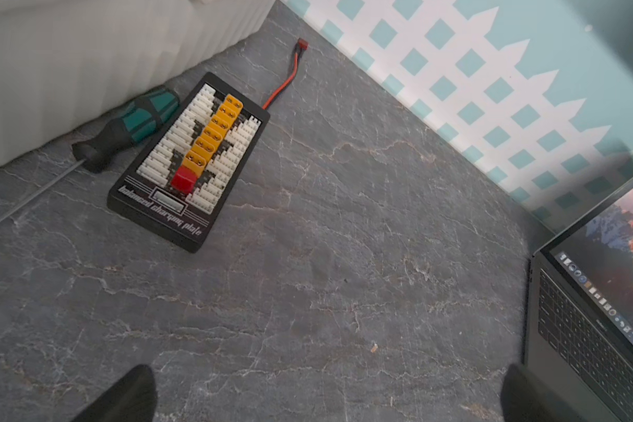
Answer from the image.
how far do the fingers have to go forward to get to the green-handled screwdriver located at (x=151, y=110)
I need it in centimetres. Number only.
19.1
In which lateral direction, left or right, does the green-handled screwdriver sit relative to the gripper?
left
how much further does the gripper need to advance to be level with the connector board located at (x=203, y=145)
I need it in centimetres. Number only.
19.2
